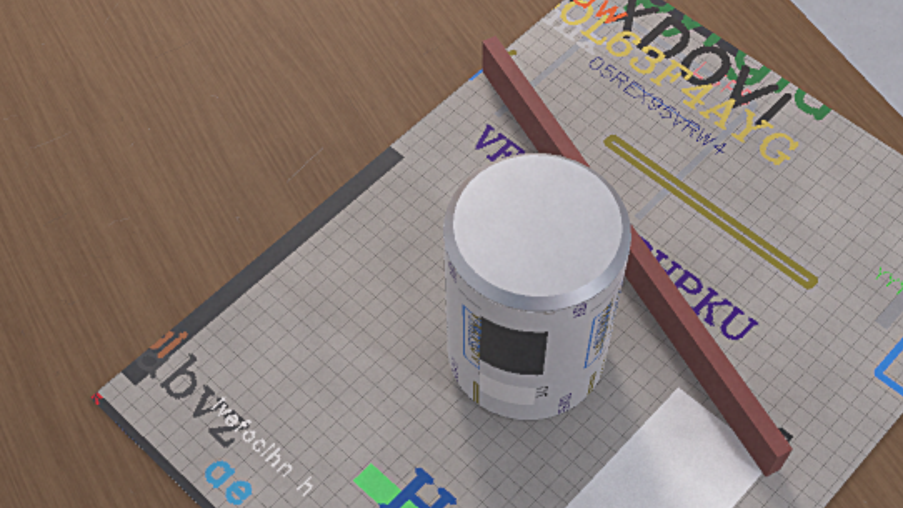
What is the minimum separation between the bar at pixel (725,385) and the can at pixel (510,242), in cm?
2.6

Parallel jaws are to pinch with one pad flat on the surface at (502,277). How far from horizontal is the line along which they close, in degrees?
89

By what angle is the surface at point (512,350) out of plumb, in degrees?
0

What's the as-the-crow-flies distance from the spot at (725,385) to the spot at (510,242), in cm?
13.2

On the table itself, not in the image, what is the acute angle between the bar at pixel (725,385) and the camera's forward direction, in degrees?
26

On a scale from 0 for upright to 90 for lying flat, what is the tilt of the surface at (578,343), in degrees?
0

